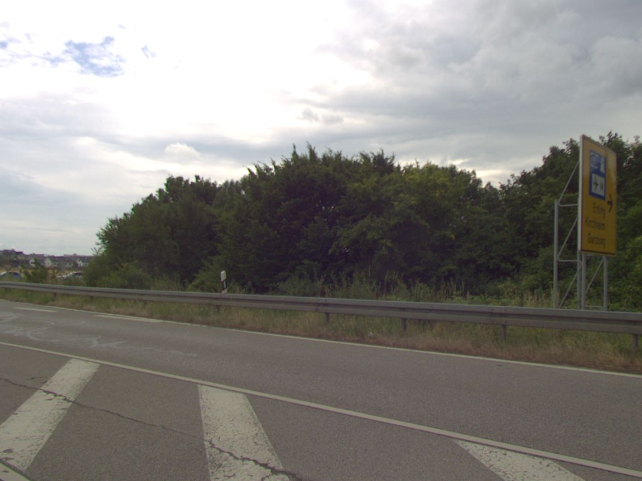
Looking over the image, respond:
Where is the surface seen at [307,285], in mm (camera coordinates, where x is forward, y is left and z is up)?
(19308, 473, -1505)

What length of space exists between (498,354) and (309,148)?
19.1 meters

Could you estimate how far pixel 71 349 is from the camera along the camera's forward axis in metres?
10.0

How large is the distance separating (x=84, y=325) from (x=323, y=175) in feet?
38.8

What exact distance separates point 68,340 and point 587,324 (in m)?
9.62

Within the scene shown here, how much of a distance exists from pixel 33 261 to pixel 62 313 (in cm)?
1710

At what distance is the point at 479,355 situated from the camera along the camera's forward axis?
891 cm

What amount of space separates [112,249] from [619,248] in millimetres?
26678

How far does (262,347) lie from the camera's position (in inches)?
404

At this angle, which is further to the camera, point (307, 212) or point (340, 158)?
point (340, 158)

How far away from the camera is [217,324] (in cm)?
1372

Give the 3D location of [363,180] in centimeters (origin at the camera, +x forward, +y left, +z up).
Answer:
(2360, -173, 242)

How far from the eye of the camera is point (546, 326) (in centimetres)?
889

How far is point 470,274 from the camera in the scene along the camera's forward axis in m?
19.7

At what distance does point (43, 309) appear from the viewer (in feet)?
66.5

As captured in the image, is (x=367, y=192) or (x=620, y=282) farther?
(x=367, y=192)

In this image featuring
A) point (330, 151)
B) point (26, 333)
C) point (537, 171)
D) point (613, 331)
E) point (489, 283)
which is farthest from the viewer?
point (330, 151)

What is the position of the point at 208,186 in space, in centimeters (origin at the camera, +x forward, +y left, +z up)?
(4760, 948, 440)

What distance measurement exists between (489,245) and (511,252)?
0.90 metres

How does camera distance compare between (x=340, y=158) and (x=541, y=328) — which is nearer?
(x=541, y=328)

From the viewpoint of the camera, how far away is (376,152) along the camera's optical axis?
92.1 feet

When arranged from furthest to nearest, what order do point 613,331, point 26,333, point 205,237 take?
point 205,237
point 26,333
point 613,331

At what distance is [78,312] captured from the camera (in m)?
18.5
